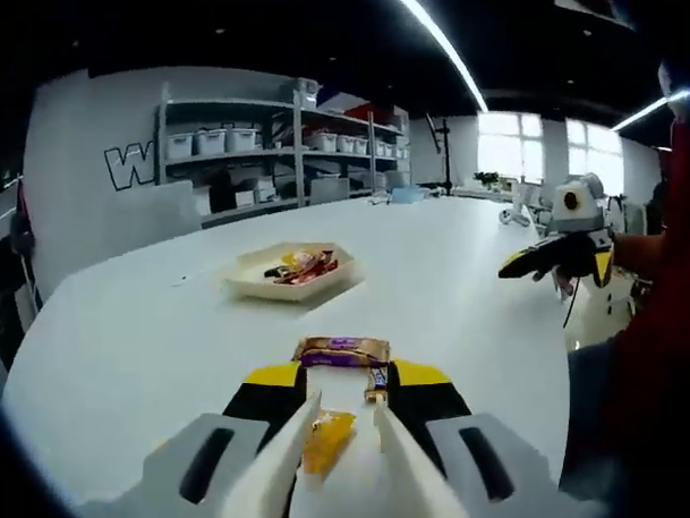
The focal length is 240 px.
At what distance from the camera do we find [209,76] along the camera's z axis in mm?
1836

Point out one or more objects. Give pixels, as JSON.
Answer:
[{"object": "long linear light strip", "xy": [436, 35]}]

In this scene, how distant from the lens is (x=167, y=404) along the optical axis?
0.138 m

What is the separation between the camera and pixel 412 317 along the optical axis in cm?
27.1

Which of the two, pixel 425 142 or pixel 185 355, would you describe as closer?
pixel 185 355

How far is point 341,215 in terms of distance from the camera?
100.8cm

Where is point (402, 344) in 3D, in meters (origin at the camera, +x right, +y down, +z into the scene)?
(0.059, 0.086, 0.228)

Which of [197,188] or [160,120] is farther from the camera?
[197,188]

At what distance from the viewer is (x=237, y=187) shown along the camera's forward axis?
7.909ft

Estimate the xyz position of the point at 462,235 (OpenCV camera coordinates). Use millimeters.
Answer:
(329, -66, 611)

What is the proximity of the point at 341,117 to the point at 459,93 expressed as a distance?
305.2cm

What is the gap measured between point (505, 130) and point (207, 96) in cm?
571.5

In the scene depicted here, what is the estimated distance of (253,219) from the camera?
1.067 m

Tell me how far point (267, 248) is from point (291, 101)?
266.0cm

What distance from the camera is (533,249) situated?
0.754 feet

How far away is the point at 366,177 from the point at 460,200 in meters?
2.594

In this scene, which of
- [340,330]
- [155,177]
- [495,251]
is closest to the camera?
[340,330]

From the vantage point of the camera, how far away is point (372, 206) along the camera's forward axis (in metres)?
1.222
